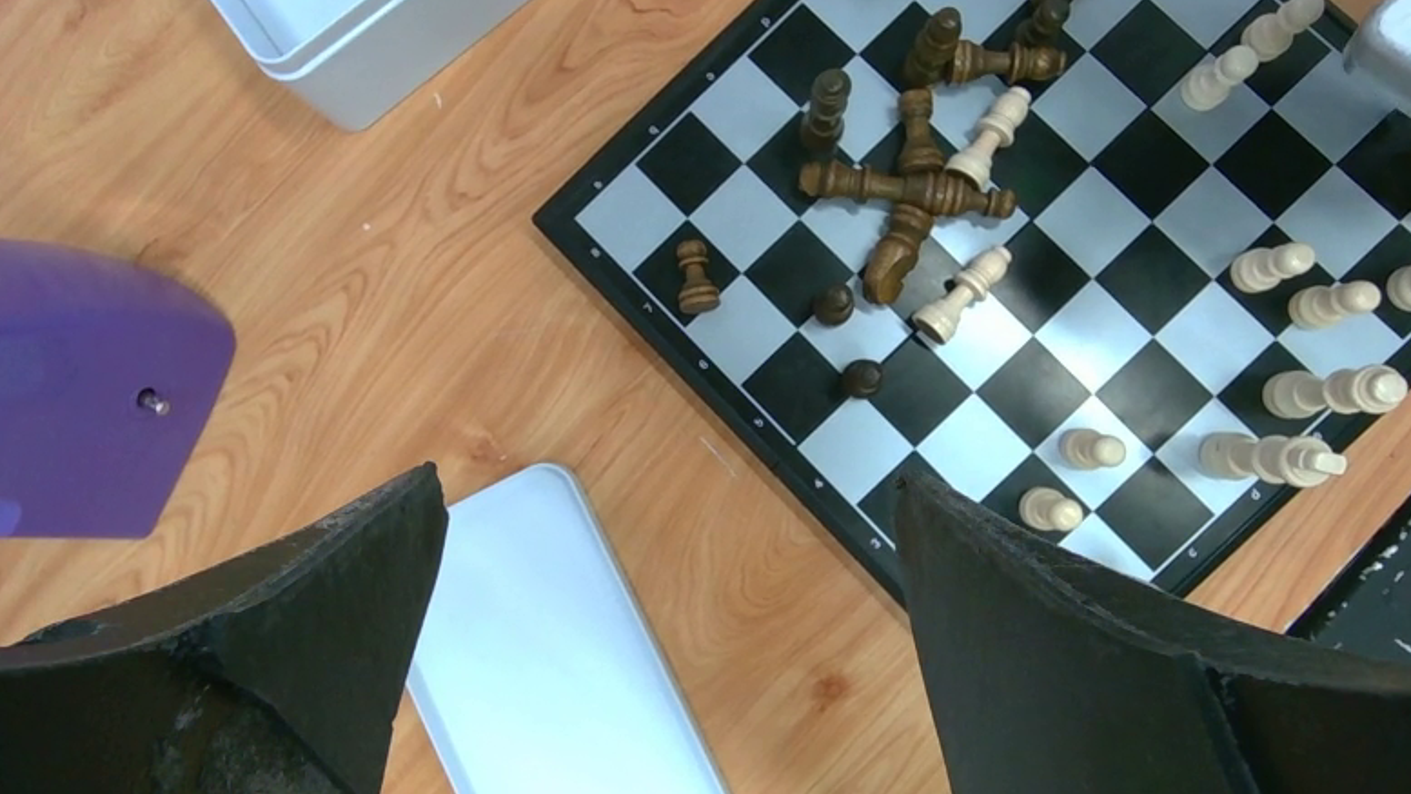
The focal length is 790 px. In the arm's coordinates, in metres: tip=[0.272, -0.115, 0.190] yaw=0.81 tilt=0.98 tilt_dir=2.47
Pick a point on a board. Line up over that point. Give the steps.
Board: at (1117, 342)
Where the gripper would land: (723, 473)
Gap right in the image ≈ 0.152 m
Gap up in the image ≈ 0.052 m
Image right, in the arm's axes = (cos(yaw), sin(yaw)) = (cos(0.81), sin(0.81)) = (0.689, 0.724)
Image up, in the arm's axes = (-sin(yaw), cos(yaw)) = (-0.724, 0.689)
Move = gap right × image right + gap up × image up = 0.152 × (0.689, 0.724) + 0.052 × (-0.724, 0.689) = (0.067, 0.146) m
Goal = tip + move = (0.272, -0.115) + (0.067, 0.146) = (0.339, 0.031) m
Distance to move = √(0.067² + 0.146²) = 0.161 m
Lined up to begin with (within 0.02 m)? 0.161 ≥ 0.02, so no
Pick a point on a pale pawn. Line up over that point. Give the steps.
Pale pawn: at (1262, 267)
Where the gripper would land: (723, 473)
Gap right in the image ≈ 0.198 m
Gap up in the image ≈ 0.078 m
Image right, in the arm's axes = (cos(yaw), sin(yaw)) = (cos(0.81), sin(0.81)) = (0.689, 0.724)
Image up, in the arm's axes = (-sin(yaw), cos(yaw)) = (-0.724, 0.689)
Move = gap right × image right + gap up × image up = 0.198 × (0.689, 0.724) + 0.078 × (-0.724, 0.689) = (0.080, 0.197) m
Goal = tip + move = (0.272, -0.115) + (0.080, 0.197) = (0.352, 0.082) m
Distance to move = √(0.080² + 0.197²) = 0.213 m
Lined up to begin with (within 0.02 m)? 0.213 ≥ 0.02, so no
